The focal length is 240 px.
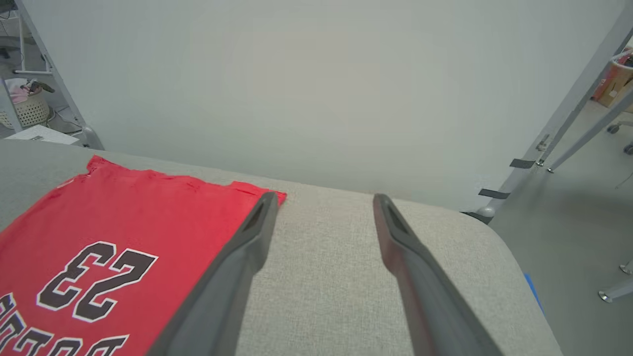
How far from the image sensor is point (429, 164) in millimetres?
555

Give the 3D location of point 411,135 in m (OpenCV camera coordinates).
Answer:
(0.204, -0.089, 0.518)

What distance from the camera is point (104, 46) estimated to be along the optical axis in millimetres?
547

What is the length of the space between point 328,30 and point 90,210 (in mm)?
468

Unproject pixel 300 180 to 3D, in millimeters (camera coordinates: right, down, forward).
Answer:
(-40, 11, 667)

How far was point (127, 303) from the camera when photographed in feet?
0.80

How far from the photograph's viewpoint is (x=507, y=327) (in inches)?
10.56

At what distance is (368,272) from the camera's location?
0.30 meters

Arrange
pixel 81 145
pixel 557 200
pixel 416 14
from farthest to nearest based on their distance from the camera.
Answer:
pixel 557 200 > pixel 81 145 > pixel 416 14

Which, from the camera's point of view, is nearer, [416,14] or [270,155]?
[416,14]

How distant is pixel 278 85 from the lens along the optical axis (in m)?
0.51

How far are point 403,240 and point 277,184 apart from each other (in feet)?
1.19

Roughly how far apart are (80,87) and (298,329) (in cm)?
85.4

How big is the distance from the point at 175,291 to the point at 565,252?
125.3 cm

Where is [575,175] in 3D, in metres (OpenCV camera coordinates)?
(1.403, -0.008, 1.253)

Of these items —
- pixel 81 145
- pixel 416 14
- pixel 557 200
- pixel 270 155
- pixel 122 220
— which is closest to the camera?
pixel 122 220

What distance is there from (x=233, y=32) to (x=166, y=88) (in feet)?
0.80

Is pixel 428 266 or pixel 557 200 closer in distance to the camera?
pixel 428 266

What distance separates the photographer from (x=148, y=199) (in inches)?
14.22

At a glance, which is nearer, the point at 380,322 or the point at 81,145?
the point at 380,322

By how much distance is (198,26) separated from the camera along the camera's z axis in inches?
18.58

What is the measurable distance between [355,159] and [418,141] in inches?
5.75

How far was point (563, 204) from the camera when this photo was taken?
1.07 metres
